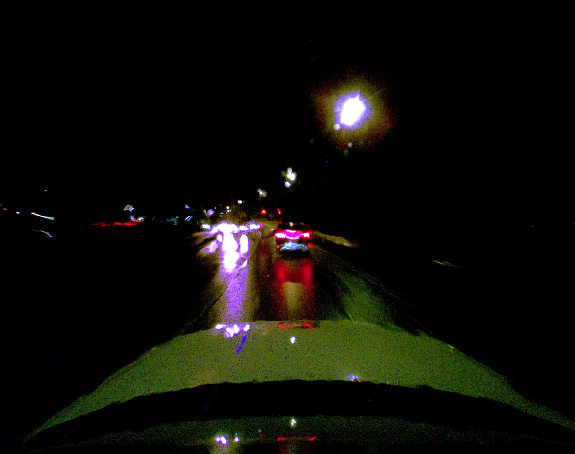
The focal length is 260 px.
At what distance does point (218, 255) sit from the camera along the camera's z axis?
12.9 m

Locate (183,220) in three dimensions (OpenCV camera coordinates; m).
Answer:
(-14.16, -0.91, 35.69)

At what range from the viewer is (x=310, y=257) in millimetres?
11583

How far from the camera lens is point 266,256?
11.7m

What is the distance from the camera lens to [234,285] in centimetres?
669

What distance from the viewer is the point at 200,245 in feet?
59.8

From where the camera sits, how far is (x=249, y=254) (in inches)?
524

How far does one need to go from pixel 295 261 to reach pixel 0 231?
42.8ft

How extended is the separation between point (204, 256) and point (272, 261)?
4.58 metres

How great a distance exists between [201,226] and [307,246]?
46.0m

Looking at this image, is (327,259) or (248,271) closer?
(248,271)

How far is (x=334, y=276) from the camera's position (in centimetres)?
730

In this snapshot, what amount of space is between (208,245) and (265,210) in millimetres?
11747

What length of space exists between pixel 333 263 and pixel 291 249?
2432 mm

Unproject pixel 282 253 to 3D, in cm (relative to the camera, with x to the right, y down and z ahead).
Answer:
(-24, 115, 1158)

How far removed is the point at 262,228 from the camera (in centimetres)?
3043

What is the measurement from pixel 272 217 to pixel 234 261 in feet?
66.2

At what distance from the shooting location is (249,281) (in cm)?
722

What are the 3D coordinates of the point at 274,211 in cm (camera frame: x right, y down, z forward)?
(-154, -176, 3066)

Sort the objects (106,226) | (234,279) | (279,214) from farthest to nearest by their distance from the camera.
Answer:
1. (279,214)
2. (106,226)
3. (234,279)

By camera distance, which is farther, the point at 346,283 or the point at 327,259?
the point at 327,259

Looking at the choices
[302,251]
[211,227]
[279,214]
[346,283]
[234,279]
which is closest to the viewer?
[346,283]
